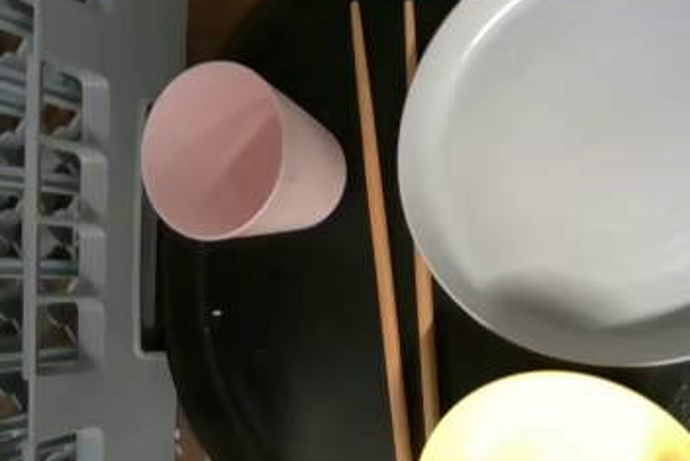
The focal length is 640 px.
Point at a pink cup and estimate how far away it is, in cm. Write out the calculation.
Pixel: (244, 165)
Opposite edges: (156, 105), (309, 224)
Size in the image = √((309 - 156)² + (224 - 105)²) = 194 px
Actual size ≈ 9.0 cm
Depth = focal length · actual size / size in the image = 640 · 9.0 / 194 = 29.7 cm
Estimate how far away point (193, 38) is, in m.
0.39
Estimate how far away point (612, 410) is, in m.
0.26
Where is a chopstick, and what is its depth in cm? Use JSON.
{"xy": [400, 432], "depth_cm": 32.4}
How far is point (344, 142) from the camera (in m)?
0.34
